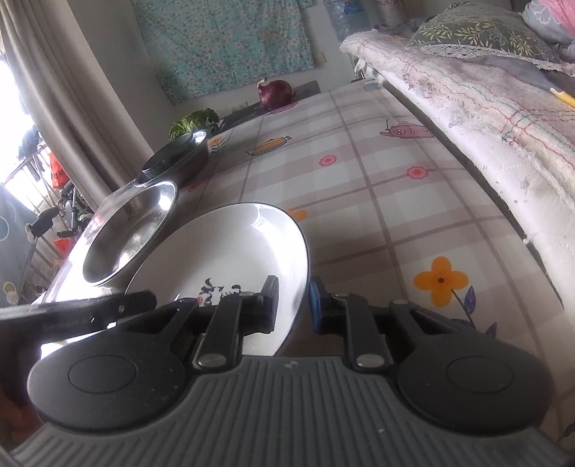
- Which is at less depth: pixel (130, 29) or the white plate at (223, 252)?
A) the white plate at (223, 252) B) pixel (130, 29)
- A) the white plate at (223, 252)
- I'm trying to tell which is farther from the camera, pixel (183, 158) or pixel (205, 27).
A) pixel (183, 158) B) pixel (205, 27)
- B) pixel (205, 27)
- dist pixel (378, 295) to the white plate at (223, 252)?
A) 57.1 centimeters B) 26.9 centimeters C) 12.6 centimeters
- C) 12.6 centimeters
